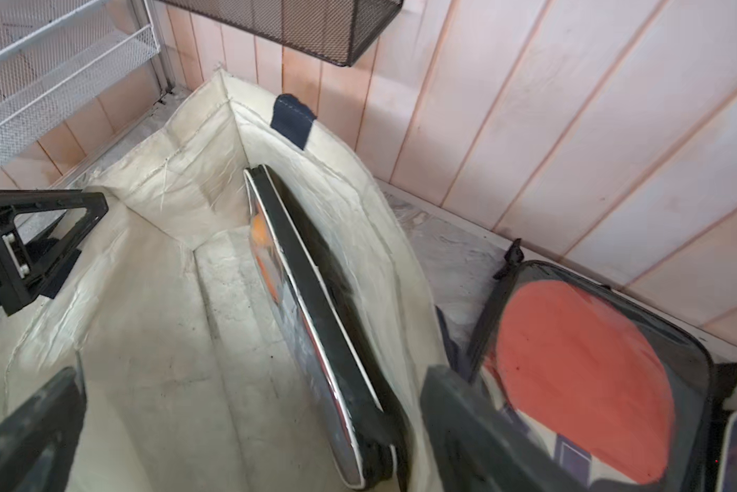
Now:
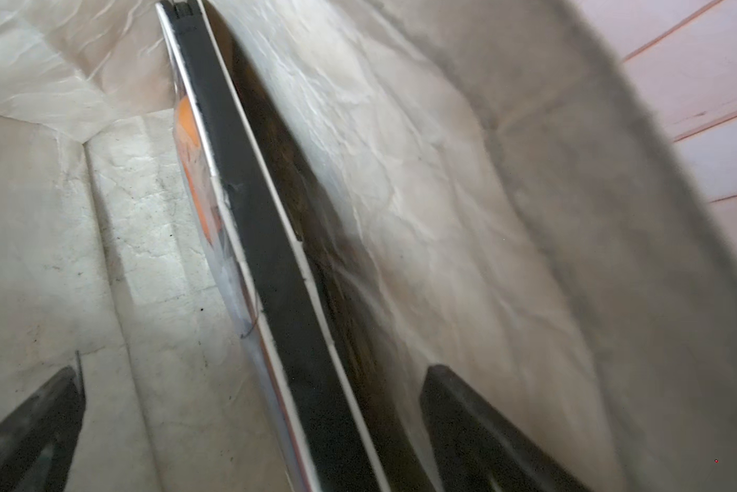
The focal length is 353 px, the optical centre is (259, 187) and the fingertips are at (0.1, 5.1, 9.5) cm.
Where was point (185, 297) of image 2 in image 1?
[260, 348]
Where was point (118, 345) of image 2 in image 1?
[217, 378]
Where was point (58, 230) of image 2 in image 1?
[180, 301]
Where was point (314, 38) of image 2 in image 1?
[312, 177]
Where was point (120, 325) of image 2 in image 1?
[218, 366]
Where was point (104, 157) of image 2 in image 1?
[205, 259]
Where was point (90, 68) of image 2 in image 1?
[212, 201]
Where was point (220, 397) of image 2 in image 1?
[288, 420]
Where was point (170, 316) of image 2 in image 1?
[250, 362]
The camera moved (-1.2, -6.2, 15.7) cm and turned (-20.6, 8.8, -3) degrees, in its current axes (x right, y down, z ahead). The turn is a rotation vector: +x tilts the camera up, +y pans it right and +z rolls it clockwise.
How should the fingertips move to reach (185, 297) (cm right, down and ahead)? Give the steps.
Match in image 1: (260, 348)
Lens distortion: small, but non-square pixels can throw off triangulation
Depth by eye ≈ 27.5 cm
Right of the camera ≈ -5.8 cm
Down from the camera ≈ 8.0 cm
From the fingertips = (right, down, depth) − fingertips = (-5.8, 8.0, 27.5) − (0.1, 5.1, 9.5) = (-5.9, 2.9, 18.0) cm
Would the fingertips close on that exact spot? no
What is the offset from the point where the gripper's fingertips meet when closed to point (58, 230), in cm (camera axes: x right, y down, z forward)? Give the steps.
Match in image 1: (180, 301)
Lens distortion: small
Corrected for the turn = (180, 301) rotated by (20.6, -8.8, 3) degrees = (123, 167)
Shift in x = 123 − 58 = 65 px
Pixels from centre = 123 − 259 = -136 px
Depth = (focal length × move right − pixels from centre × move ahead) / shift = (353 × (-1.2) − (-136) × 15.7) / 65 = (-423.6 − (-2135.2)) / 65 = 1711.6 / 65 = 26.3 cm
Right of the camera ≈ -15.0 cm
Down from the camera ≈ 3.0 cm
From the fingertips = (right, down, depth) − fingertips = (-15.0, 3.0, 26.3) − (0.1, 5.1, 9.5) = (-15.1, -2.1, 16.8) cm
Would the fingertips close on that exact spot? no
